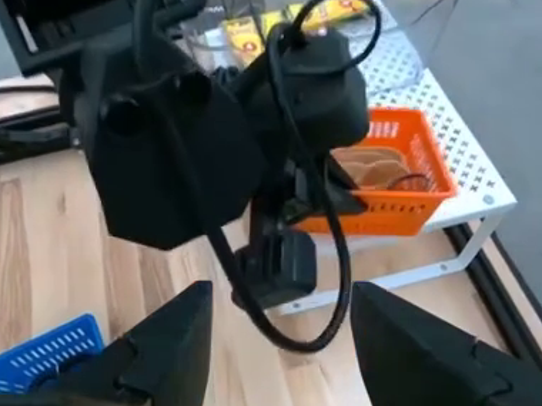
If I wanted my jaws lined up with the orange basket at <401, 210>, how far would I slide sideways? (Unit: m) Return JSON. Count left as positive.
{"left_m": -0.108}

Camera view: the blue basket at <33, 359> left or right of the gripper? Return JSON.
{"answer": "left"}

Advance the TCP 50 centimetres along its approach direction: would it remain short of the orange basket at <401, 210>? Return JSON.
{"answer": false}

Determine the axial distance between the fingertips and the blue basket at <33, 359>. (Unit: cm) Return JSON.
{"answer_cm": 29.1}

